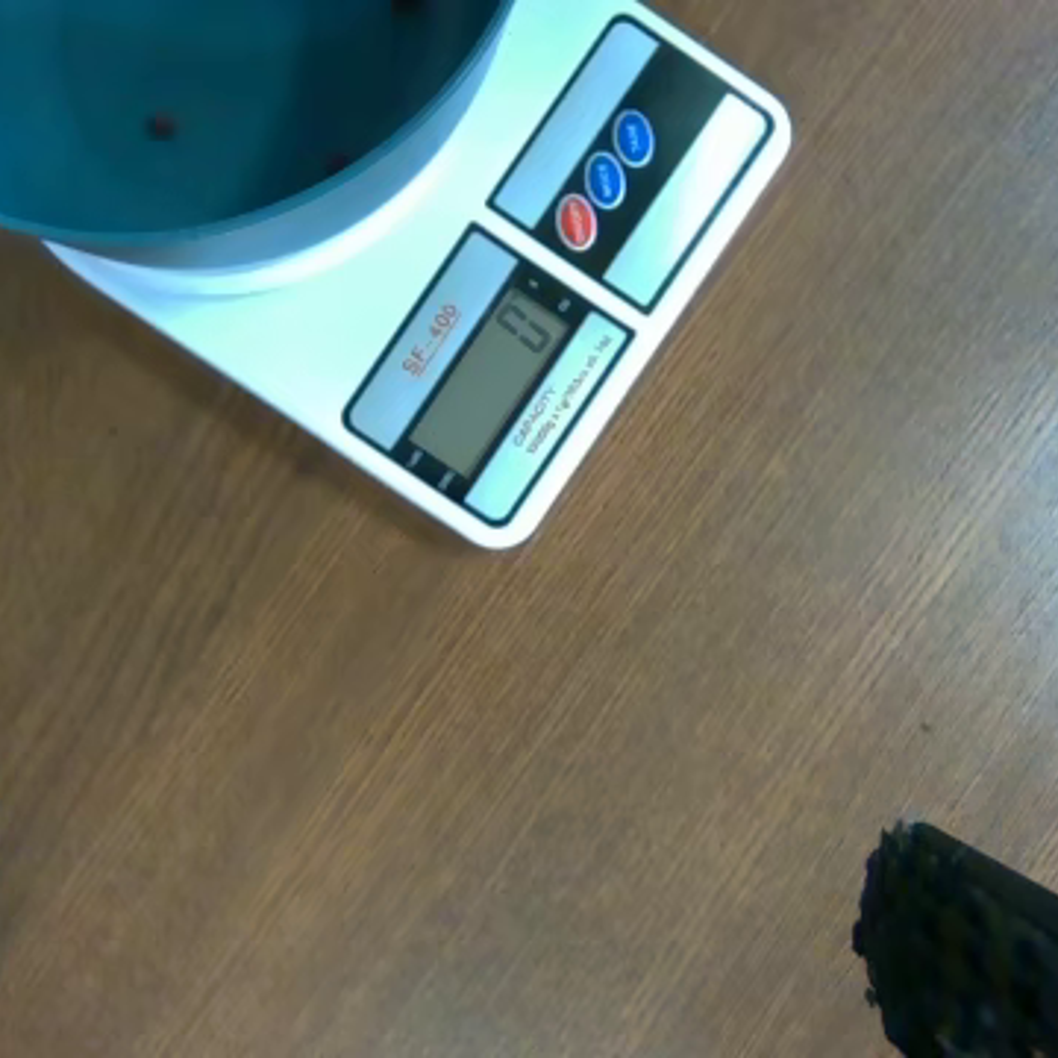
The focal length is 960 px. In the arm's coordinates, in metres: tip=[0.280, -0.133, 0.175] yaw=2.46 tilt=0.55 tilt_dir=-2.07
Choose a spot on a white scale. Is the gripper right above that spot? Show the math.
White scale: pixel (448, 339)
Spot straight below the gripper: (505, 703)
Gap right in the picture ≈ -0.016 m
Gap up in the picture ≈ 0.103 m
Picture right, in the arm's axes = (cos(yaw), sin(yaw)) = (cos(2.46), sin(2.46)) = (-0.777, 0.630)
Picture up, in the arm's axes = (-sin(yaw), cos(yaw)) = (-0.630, -0.777)
Move = gap right × picture right + gap up × picture up = -0.016 × (-0.777, 0.630) + 0.103 × (-0.630, -0.777) = (-0.052, -0.090) m
Goal = tip + move = (0.280, -0.133) + (-0.052, -0.090) = (0.228, -0.223) m
Length of the move = √((-0.052)² + (-0.090)²) = 0.104 m
Lined up (within 0.02 m)? 0.104 ≥ 0.02, so no
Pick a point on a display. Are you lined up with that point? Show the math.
Display: pixel (506, 357)
Spot straight below the gripper: (505, 703)
Gap right in the picture ≈ 0.000 m
Gap up in the picture ≈ 0.098 m
Picture right, in the arm's axes = (cos(yaw), sin(yaw)) = (cos(2.46), sin(2.46)) = (-0.777, 0.630)
Picture up, in the arm's axes = (-sin(yaw), cos(yaw)) = (-0.630, -0.777)
Move = gap right × picture right + gap up × picture up = 0.000 × (-0.777, 0.630) + 0.098 × (-0.630, -0.777) = (-0.062, -0.076) m
Goal = tip + move = (0.280, -0.133) + (-0.062, -0.076) = (0.218, -0.209) m
Length of the move = √((-0.062)² + (-0.076)²) = 0.098 m
Lined up (within 0.02 m)? 0.098 ≥ 0.02, so no
